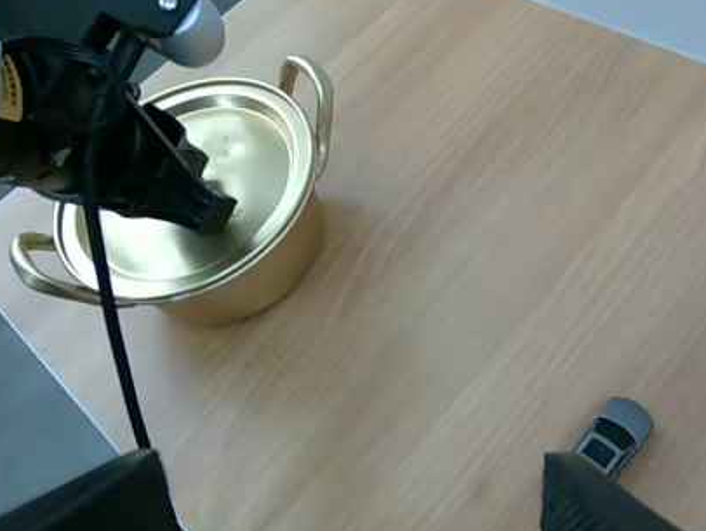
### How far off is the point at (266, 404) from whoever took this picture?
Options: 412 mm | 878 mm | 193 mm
412 mm

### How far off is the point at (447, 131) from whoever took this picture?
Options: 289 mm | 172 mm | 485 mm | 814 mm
485 mm

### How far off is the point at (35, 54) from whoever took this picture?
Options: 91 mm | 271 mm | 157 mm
271 mm

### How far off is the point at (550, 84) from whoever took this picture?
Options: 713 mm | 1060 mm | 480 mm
480 mm

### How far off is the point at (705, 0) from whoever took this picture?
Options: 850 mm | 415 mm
415 mm

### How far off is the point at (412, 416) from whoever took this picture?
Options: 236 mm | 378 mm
378 mm

